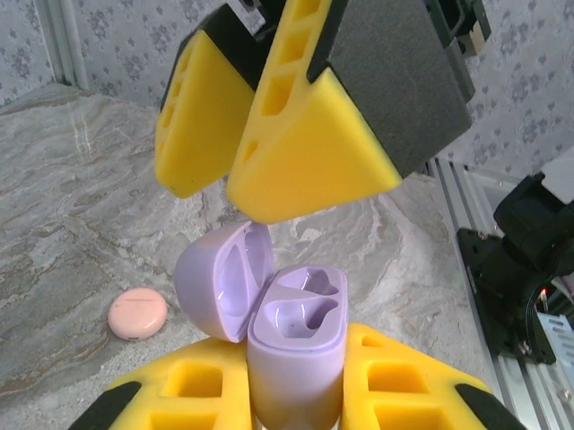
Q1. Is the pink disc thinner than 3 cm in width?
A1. No.

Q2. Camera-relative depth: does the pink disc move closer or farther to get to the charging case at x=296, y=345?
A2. closer

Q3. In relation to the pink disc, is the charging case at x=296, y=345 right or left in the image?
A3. right

